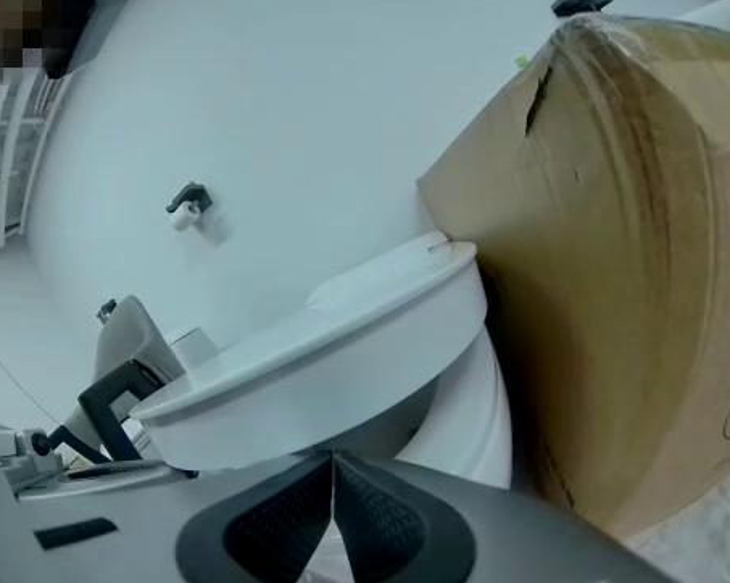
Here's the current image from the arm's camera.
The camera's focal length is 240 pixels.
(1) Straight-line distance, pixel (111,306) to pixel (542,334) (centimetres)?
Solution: 205.0 cm
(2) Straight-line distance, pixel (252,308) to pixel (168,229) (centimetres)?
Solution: 57.6 cm
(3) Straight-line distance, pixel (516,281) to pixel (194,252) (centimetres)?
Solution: 120.3 cm
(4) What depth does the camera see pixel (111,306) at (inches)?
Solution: 43.7 in
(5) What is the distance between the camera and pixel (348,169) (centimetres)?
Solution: 81.4 cm
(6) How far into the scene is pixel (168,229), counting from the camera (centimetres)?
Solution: 94.1 cm
